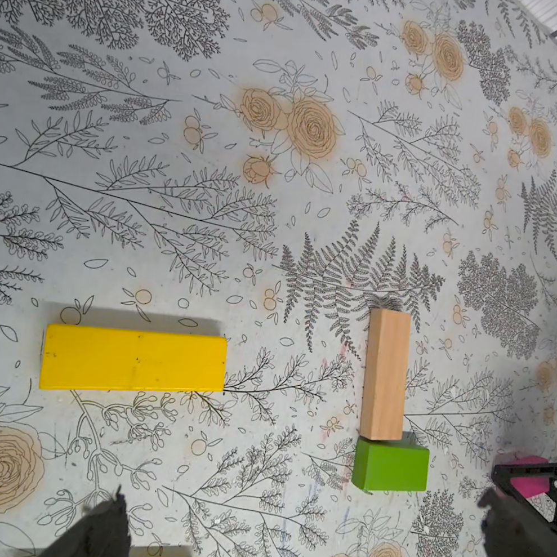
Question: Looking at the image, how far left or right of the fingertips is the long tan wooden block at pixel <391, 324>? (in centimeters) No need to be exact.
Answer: 7 cm to the right

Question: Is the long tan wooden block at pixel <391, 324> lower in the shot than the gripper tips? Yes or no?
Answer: no

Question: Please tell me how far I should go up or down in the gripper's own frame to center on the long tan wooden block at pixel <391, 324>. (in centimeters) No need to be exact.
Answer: 5 cm down

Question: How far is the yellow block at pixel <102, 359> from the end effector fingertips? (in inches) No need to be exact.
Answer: 5 in

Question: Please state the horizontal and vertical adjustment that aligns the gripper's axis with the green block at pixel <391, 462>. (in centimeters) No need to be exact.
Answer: 7 cm to the right, 13 cm down

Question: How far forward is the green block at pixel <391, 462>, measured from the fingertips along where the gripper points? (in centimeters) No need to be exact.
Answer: 13 cm

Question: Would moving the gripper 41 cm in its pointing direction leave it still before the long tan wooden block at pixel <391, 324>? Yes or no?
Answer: no

